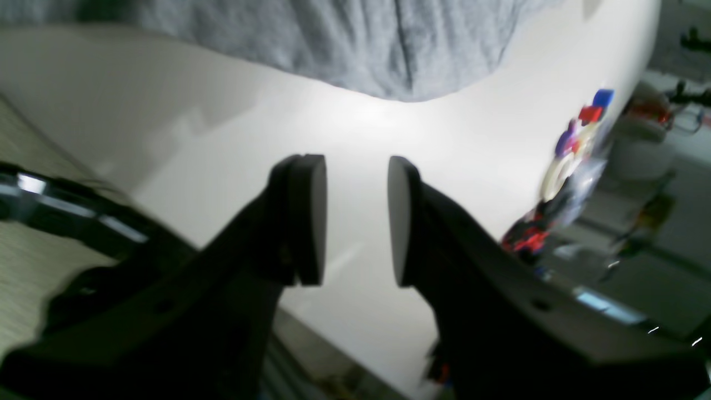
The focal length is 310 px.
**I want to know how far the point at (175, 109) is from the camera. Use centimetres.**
13.8 centimetres

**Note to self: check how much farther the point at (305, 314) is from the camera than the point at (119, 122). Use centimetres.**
15.2 centimetres

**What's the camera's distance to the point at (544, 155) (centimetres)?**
65.0 centimetres

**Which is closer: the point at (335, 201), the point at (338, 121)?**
the point at (338, 121)

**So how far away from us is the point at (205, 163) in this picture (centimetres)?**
15.7 centimetres

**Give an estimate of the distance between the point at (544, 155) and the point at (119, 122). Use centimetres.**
72.8 centimetres

